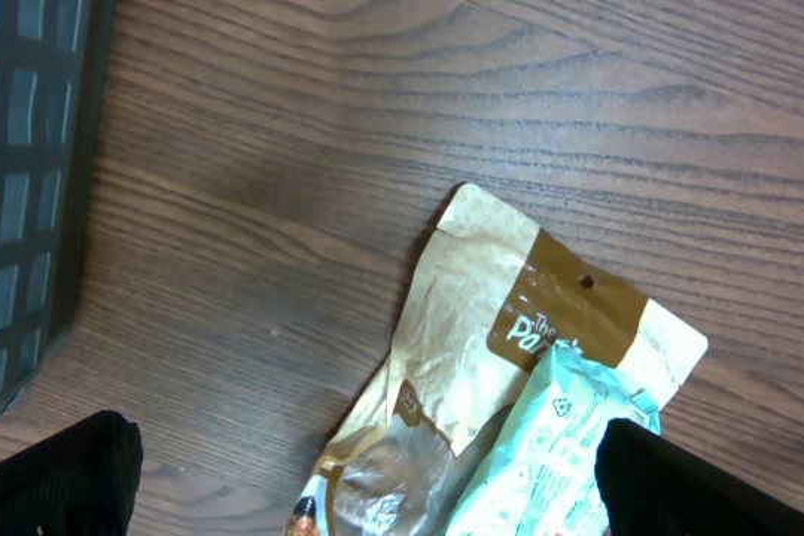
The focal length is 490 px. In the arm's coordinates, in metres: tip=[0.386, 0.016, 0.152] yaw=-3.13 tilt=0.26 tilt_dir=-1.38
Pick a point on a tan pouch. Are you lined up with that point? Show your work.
Tan pouch: pixel (506, 295)
Going straight down, the gripper lands at: (373, 274)
Error right in the image ≈ 0.061 m
Error up in the image ≈ -0.002 m
Image right, in the arm's axes = (cos(yaw), sin(yaw)) = (cos(-3.13), sin(-3.13)) = (-1.000, -0.012)
Image up, in the arm's axes = (-sin(yaw), cos(yaw)) = (0.012, -1.000)
Move = error right × image right + error up × image up = 0.061 × (-1.000, -0.012) + (-0.002) × (0.012, -1.000) = (-0.061, 0.001) m
New position = tip + move = (0.386, 0.016) + (-0.061, 0.001) = (0.325, 0.017) m
Length of the move = √((-0.061)² + 0.001²) = 0.061 m
Lined up (within 0.02 m)? 0.061 ≥ 0.02, so no
